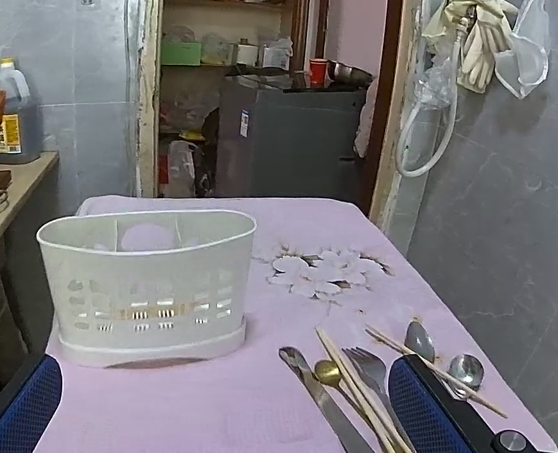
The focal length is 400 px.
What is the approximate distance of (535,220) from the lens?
0.776 metres

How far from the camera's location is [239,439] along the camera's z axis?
278 mm

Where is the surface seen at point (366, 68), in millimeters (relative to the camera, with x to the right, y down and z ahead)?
(390, -678, 1584)

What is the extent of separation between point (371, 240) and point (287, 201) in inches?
6.76

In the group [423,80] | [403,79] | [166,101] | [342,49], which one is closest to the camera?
[423,80]

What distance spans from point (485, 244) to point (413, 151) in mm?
358

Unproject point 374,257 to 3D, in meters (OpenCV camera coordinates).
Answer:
(0.145, 0.046, 0.589)

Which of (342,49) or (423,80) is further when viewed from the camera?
(342,49)

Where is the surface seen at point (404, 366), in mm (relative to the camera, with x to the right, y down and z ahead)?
(36, 38, 101)

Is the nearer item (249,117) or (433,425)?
(433,425)

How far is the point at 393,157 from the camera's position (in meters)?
1.147

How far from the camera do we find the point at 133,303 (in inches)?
11.98

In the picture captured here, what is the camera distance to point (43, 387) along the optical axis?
0.272 ft

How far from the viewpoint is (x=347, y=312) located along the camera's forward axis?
45.3 centimetres

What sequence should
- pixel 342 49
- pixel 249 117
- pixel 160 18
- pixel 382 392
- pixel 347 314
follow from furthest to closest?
pixel 342 49, pixel 249 117, pixel 160 18, pixel 347 314, pixel 382 392

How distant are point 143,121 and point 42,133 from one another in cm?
26.1

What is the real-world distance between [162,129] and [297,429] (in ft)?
6.290

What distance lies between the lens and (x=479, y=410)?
325mm

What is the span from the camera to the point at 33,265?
96.0 cm

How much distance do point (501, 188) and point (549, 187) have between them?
15.7 centimetres

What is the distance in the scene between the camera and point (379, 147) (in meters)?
1.198

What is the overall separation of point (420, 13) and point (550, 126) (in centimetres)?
49.4

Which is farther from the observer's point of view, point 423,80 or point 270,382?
point 423,80
